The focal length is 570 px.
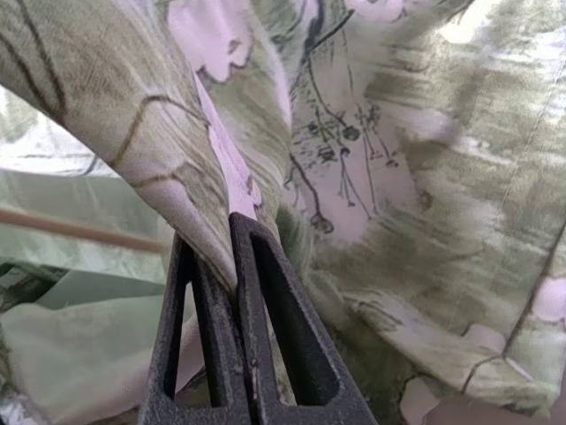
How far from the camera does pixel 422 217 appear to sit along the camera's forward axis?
0.269 m

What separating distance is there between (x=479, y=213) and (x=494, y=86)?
55 millimetres

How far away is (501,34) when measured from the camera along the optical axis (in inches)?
10.43

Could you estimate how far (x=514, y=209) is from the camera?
259 mm

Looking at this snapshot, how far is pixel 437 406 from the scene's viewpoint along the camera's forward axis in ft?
0.847

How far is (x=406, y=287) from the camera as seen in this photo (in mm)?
265

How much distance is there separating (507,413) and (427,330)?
4.7cm

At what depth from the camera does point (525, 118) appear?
0.857 feet

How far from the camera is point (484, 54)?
0.267m

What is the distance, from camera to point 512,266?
256mm

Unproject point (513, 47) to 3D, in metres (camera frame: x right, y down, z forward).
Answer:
(0.094, -0.069, 0.263)

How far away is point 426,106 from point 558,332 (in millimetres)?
109

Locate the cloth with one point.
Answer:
[222,262]

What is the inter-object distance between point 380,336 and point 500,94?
4.54 inches

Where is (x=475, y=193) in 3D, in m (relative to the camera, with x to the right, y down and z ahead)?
(0.081, -0.007, 0.264)
